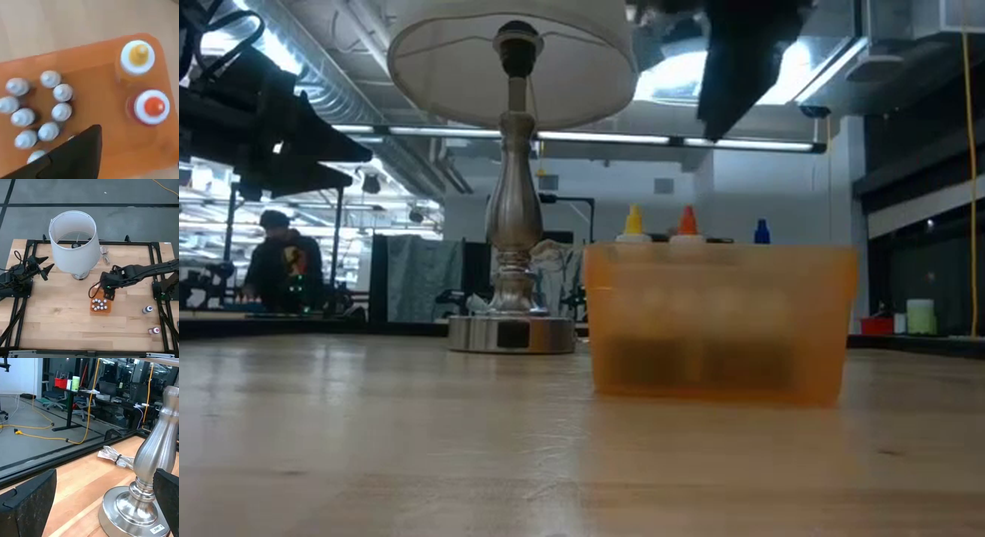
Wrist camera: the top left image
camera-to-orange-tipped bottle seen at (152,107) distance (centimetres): 17.0
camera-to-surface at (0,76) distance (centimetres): 28.9
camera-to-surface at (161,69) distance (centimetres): 27.3
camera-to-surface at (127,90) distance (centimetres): 27.4
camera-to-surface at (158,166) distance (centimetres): 26.3
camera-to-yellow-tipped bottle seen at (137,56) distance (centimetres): 17.8
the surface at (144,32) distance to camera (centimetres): 27.8
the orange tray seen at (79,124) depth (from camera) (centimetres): 27.6
